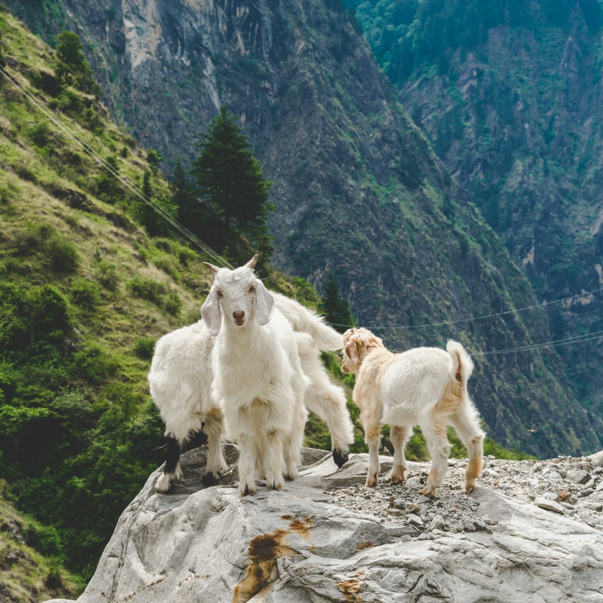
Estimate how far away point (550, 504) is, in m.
7.928
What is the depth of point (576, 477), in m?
9.242
